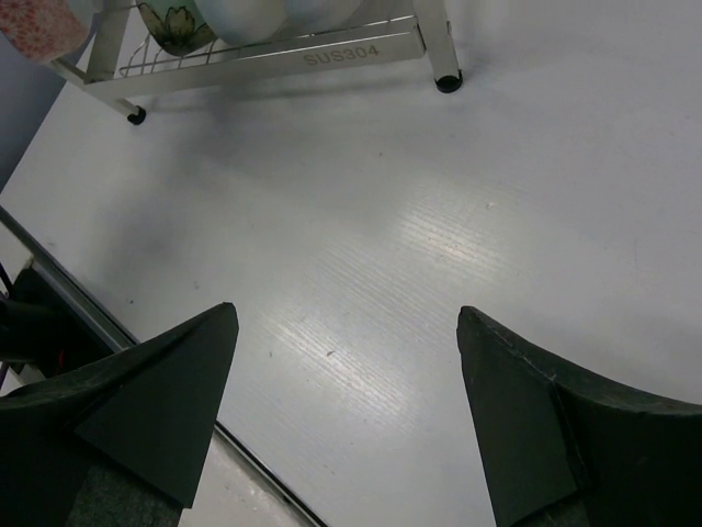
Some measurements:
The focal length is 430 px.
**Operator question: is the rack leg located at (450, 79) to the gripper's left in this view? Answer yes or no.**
No

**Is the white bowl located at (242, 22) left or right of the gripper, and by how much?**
Left 3.8 inches

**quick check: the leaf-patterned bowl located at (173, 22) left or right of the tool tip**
Left

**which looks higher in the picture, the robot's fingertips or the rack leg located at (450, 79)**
The rack leg located at (450, 79)

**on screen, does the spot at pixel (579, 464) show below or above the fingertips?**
Below

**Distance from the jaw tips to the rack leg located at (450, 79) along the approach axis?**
10.8 inches

